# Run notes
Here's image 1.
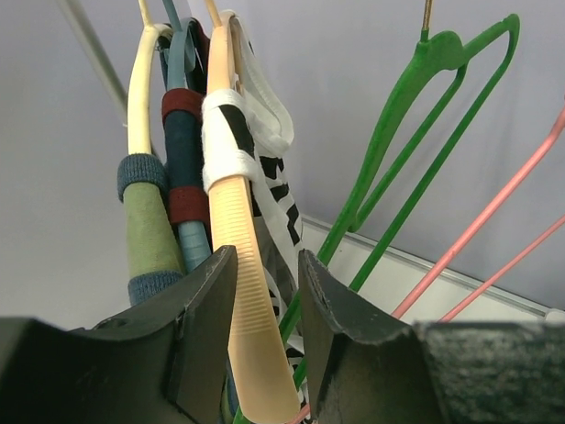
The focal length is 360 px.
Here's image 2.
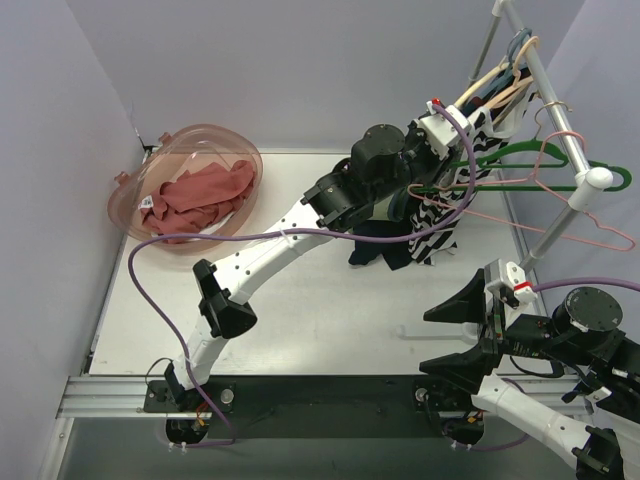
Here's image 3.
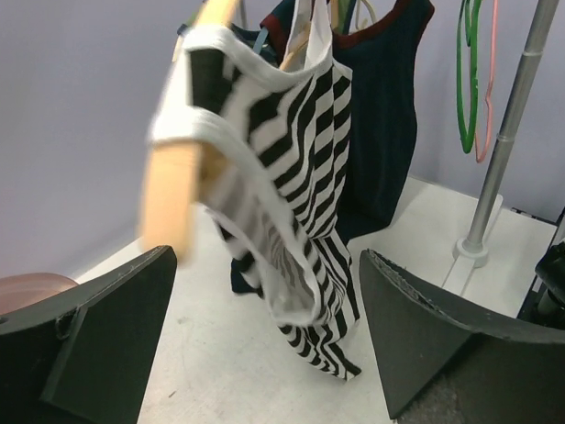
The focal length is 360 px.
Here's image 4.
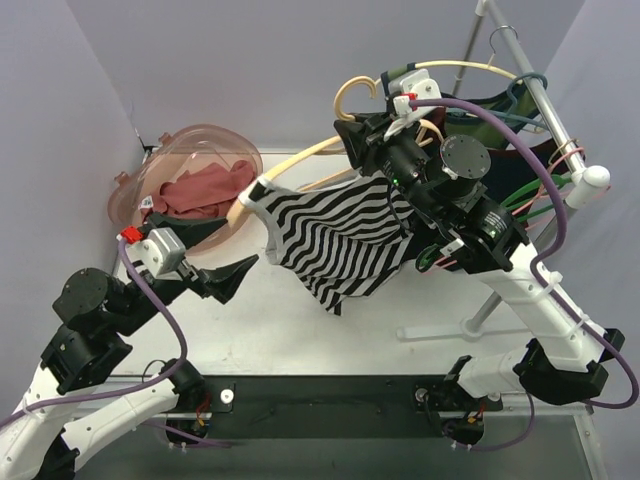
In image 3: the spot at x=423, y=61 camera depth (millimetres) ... 787
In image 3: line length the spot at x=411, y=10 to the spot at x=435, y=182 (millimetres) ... 499
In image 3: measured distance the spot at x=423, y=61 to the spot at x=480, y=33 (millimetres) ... 119
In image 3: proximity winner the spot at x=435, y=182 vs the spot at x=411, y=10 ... spot at x=411, y=10
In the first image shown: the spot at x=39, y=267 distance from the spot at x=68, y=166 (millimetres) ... 154
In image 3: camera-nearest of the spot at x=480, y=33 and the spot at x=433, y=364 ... spot at x=433, y=364
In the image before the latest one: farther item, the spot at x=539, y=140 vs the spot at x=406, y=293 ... spot at x=539, y=140
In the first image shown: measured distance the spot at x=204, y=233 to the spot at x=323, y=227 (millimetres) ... 571
